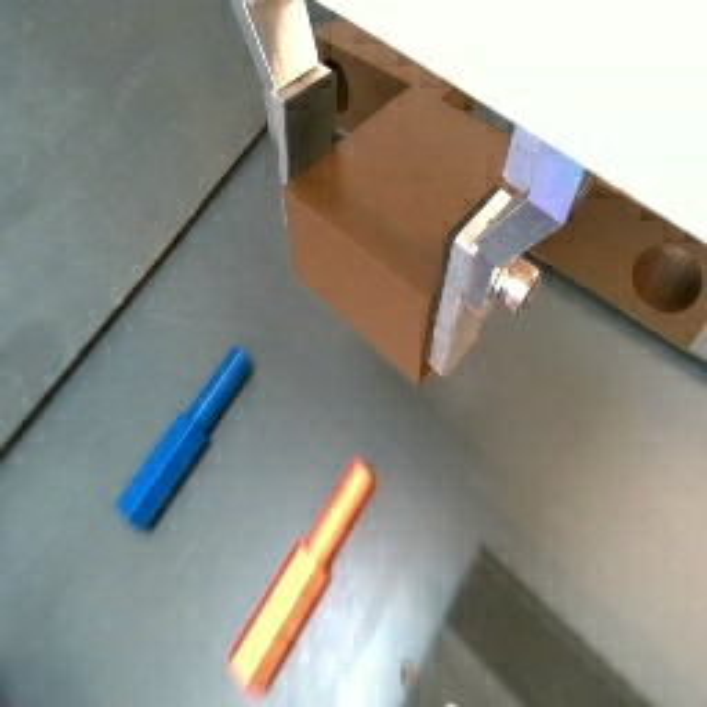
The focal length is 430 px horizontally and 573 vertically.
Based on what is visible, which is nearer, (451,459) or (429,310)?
(429,310)

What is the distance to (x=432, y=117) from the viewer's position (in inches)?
6.98

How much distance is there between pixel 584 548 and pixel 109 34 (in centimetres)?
38.8

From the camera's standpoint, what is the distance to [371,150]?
167 mm

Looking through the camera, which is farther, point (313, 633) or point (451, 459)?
point (451, 459)

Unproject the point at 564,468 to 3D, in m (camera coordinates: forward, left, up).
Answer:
(0.240, -0.123, -0.047)

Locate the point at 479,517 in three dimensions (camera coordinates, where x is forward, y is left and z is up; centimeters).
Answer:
(23.8, -7.4, -6.7)

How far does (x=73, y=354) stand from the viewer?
0.305m

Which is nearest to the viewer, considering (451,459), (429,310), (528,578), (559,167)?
(559,167)

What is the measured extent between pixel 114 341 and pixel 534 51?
32.1cm

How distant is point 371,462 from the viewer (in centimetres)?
25.7

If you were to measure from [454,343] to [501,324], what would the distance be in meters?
0.159

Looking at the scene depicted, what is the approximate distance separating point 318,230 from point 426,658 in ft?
0.539

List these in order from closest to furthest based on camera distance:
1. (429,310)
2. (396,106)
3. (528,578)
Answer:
(429,310)
(396,106)
(528,578)

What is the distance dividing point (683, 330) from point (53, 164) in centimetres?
35.9

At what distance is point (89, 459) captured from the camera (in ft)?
0.933

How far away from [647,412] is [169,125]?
35.3 cm

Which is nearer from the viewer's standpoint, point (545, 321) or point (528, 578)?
point (528, 578)

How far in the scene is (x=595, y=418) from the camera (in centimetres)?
24.7

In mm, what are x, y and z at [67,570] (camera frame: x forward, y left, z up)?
(260, 169, -98)

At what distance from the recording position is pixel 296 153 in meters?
0.157

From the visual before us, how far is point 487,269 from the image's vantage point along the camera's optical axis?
0.364 ft

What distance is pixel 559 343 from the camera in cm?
26.6
